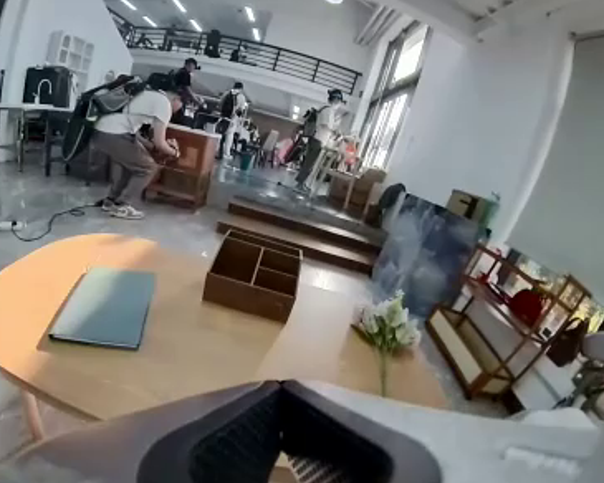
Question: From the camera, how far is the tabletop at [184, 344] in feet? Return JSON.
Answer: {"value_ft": 1.2}

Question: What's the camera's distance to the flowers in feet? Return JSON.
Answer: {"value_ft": 1.8}

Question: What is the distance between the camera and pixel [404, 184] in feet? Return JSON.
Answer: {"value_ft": 9.9}

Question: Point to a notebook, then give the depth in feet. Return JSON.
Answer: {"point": [103, 308], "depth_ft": 1.2}

